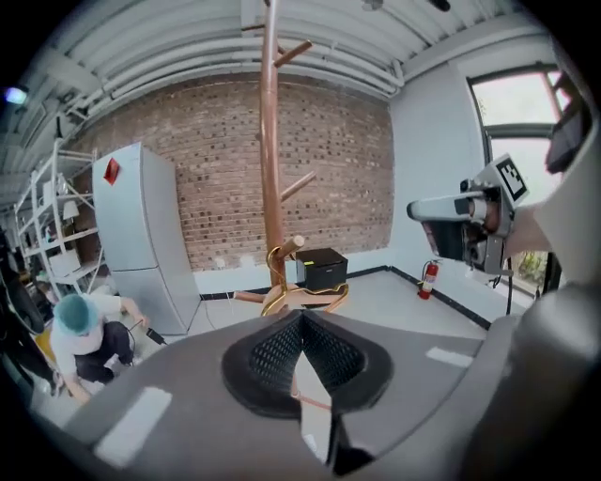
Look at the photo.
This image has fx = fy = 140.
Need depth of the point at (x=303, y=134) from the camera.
That's 123.0 cm.

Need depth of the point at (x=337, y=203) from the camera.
That's 151.0 cm.

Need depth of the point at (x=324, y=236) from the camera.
That's 156.9 cm.

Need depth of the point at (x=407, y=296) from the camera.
That's 127.4 cm.

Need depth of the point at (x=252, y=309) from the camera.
That's 126.2 cm.

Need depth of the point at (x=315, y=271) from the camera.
That's 117.0 cm.

